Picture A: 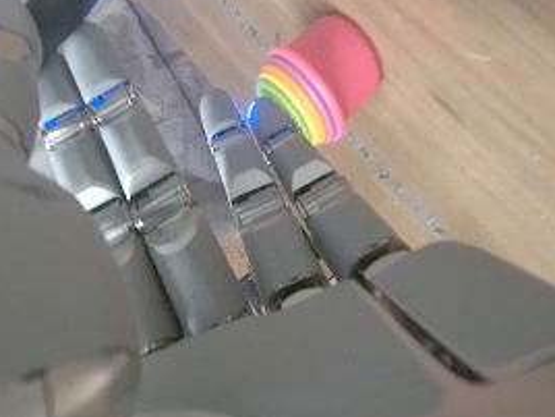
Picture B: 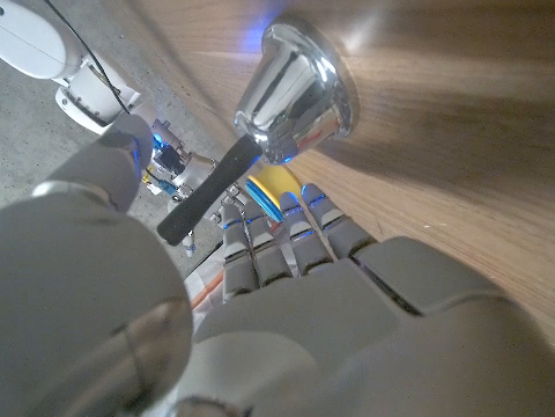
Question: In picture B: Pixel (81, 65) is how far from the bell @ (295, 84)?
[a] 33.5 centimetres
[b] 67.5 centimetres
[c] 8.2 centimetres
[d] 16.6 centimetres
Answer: a

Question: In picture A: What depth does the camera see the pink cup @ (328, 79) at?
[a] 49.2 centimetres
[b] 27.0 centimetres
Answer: b

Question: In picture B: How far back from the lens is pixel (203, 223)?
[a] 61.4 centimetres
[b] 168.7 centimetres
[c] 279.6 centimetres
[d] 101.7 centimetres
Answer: d

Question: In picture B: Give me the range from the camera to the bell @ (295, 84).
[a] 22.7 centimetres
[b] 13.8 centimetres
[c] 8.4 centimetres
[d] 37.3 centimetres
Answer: b

